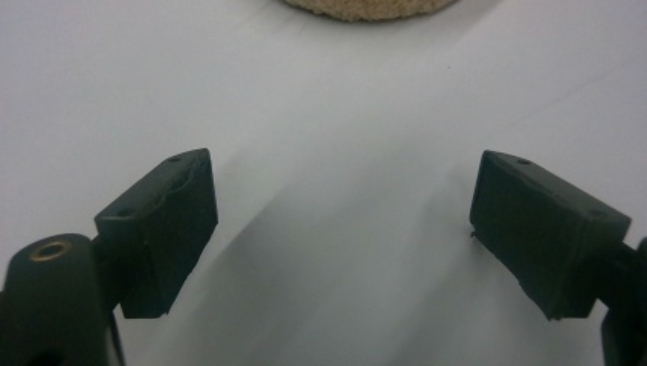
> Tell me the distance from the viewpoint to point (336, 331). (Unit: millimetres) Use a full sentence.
The z-distance from the camera to point (336, 331) is 94 millimetres.
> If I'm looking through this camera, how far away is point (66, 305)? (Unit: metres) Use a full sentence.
From the viewpoint of this photo, point (66, 305) is 0.052 metres away.
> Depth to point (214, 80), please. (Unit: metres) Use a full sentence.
Point (214, 80) is at a depth of 0.143 metres.
